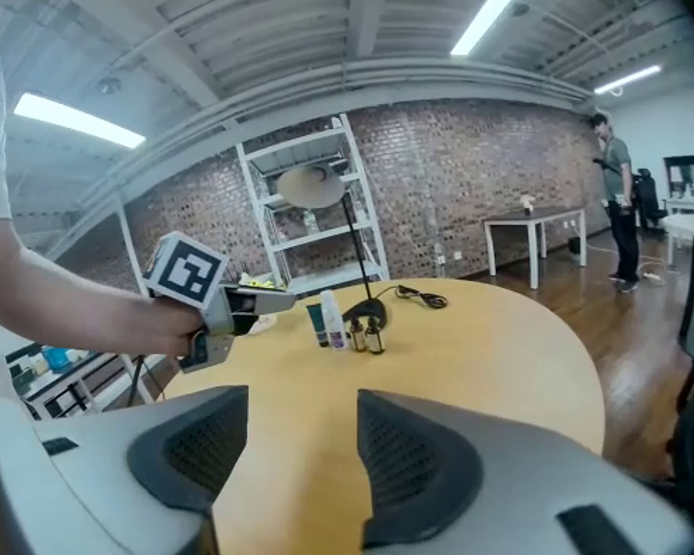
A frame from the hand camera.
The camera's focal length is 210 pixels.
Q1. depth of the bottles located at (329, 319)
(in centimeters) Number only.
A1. 46.6

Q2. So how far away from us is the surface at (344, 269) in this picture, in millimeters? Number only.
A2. 2272

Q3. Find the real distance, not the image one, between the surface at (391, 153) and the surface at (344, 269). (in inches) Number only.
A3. 58.9

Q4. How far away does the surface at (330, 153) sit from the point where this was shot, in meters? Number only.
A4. 2.221

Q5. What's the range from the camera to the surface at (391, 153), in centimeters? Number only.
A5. 235.7

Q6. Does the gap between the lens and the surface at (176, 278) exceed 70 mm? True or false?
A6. true

